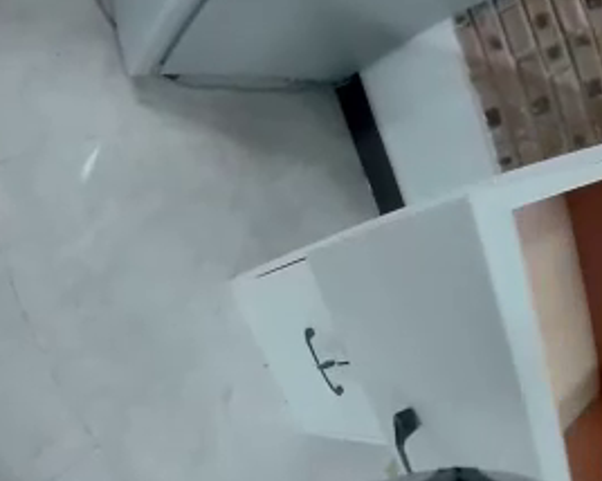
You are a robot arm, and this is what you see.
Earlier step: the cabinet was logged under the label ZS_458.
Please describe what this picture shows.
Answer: A tilted view from above shows white furniture with dark handles on a pale, glossy floor, with a patterned brown surface in the top right corner.
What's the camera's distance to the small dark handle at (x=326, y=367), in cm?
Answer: about 46.3 centimetres
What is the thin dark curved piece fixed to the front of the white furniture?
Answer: It is a handle.
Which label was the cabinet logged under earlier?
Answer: The cabinet was logged under the label ZS_458.
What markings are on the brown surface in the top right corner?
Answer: Dark spots and pale lines
